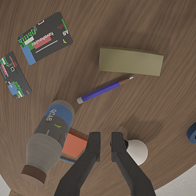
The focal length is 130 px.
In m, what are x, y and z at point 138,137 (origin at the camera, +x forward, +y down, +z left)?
(0.259, 0.086, -0.086)

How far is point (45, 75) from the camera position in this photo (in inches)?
7.93

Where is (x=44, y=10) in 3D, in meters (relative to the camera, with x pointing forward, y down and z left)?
(0.148, -0.127, 0.080)

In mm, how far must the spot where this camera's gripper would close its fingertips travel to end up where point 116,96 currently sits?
96

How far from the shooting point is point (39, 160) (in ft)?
0.41

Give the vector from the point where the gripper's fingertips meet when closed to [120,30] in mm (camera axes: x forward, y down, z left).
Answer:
(29, -134, -22)

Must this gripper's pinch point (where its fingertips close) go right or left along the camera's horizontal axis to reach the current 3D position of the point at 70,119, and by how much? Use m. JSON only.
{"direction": "left", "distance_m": 0.054}

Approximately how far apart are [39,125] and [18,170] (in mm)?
480

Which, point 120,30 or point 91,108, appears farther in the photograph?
point 91,108

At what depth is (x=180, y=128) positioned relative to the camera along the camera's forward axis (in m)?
0.24

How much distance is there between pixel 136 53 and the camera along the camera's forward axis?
0.15m

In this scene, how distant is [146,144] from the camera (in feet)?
0.89

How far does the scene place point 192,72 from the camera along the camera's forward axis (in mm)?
176

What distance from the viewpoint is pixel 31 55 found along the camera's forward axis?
183mm

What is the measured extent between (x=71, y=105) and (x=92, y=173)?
259 millimetres

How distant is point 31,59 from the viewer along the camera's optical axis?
0.614 ft

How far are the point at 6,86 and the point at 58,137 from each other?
165 mm

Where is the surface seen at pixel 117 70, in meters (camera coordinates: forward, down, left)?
(0.165, -0.037, -0.025)

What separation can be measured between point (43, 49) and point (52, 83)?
60 mm

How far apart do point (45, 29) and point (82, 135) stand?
0.21 m

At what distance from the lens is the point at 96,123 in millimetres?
244

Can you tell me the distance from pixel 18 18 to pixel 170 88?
281mm
